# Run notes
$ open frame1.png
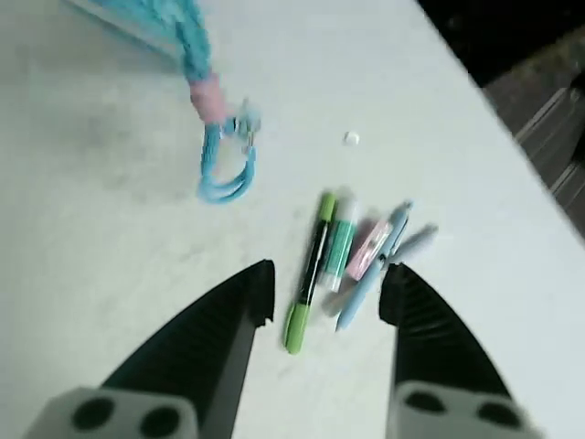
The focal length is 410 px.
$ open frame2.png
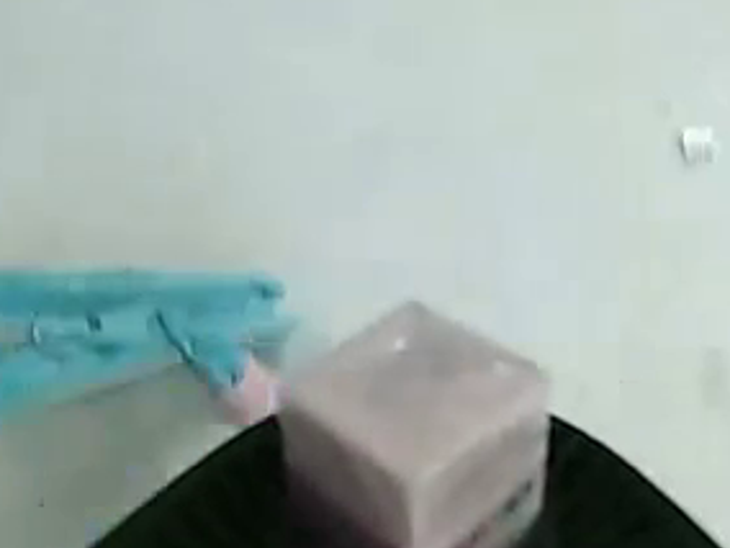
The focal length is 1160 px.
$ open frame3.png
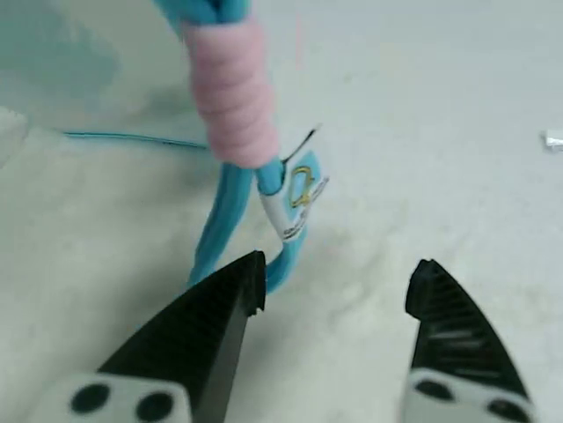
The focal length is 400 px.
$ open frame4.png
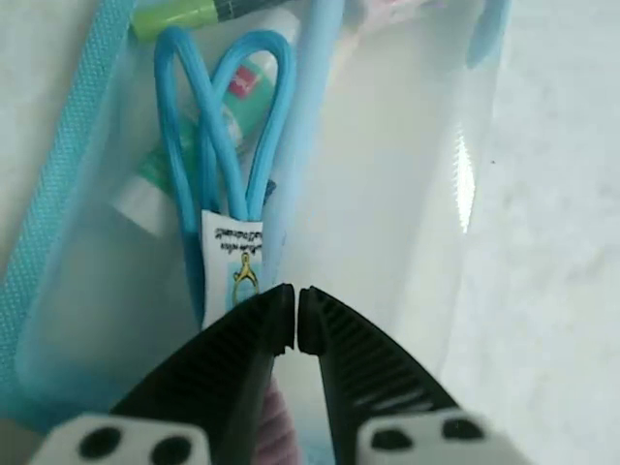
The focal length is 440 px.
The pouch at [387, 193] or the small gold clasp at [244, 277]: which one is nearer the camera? The small gold clasp.
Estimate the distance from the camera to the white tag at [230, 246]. 12.5cm.
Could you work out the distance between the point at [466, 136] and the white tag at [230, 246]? 11.2cm.
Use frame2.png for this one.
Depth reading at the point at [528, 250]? 41.1cm.
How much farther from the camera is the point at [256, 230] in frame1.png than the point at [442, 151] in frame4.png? 16.2cm.
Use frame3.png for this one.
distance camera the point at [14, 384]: 16.0cm.
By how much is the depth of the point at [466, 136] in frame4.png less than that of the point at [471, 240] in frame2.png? 23.7cm.
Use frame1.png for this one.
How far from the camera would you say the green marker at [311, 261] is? 34.3cm.
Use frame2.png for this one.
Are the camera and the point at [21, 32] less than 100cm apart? Yes.
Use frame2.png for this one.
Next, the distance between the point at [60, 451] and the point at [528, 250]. 17.9cm.
